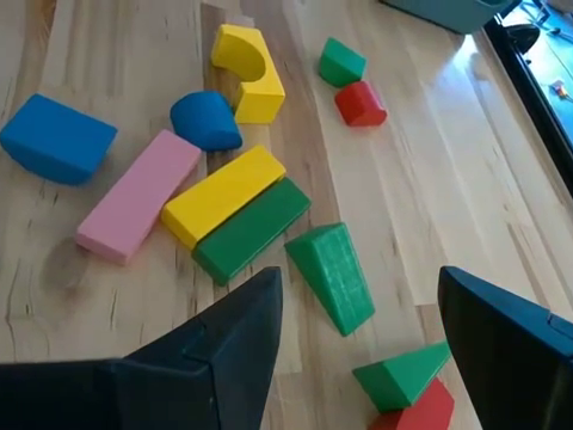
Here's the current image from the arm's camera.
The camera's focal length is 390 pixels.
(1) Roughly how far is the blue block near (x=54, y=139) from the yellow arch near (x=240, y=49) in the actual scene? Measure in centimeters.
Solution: Best guess: 13.5 centimetres.
